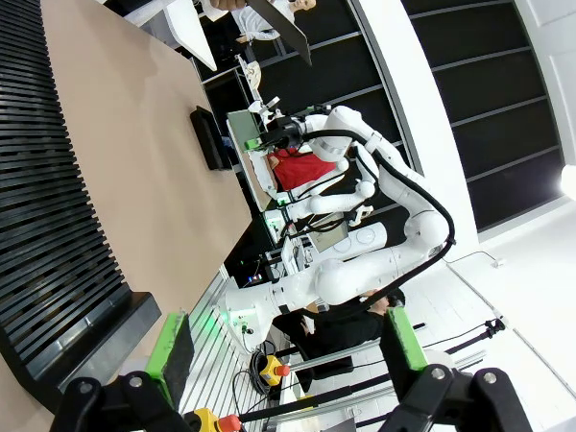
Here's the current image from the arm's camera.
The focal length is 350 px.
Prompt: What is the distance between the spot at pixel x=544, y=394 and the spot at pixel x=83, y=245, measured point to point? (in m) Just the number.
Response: 3.19

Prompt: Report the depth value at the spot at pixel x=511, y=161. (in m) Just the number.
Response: 4.73

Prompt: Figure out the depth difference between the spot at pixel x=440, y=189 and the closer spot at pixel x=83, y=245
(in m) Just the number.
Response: 4.47

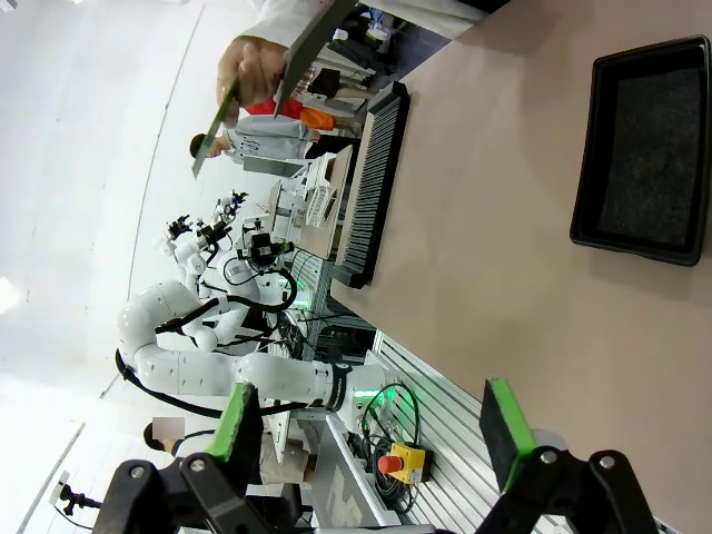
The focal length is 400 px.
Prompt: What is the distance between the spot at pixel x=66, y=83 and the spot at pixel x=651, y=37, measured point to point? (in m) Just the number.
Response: 5.48

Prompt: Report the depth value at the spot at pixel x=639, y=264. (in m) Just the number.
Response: 0.28

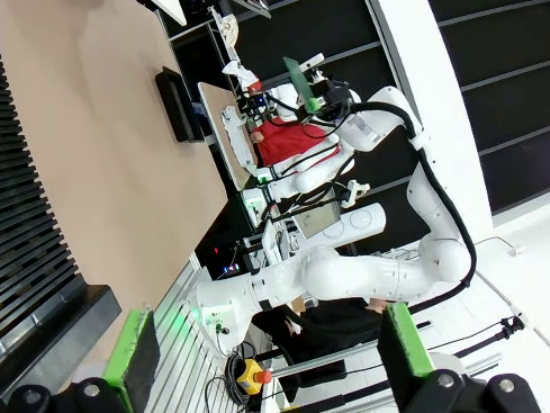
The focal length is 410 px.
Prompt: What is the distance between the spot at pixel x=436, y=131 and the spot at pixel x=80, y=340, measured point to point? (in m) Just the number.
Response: 5.02

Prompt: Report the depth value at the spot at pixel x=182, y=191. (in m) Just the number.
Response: 0.80

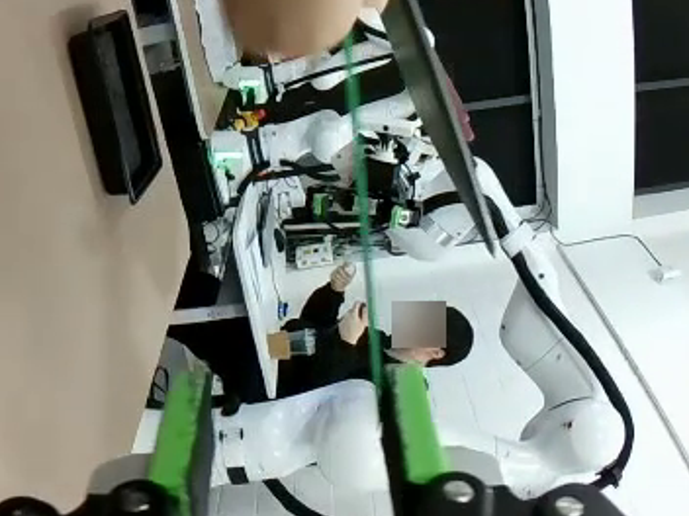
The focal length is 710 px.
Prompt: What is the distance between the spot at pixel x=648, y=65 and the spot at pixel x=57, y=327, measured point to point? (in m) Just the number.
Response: 5.15

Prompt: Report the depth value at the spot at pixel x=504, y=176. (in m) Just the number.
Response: 5.39

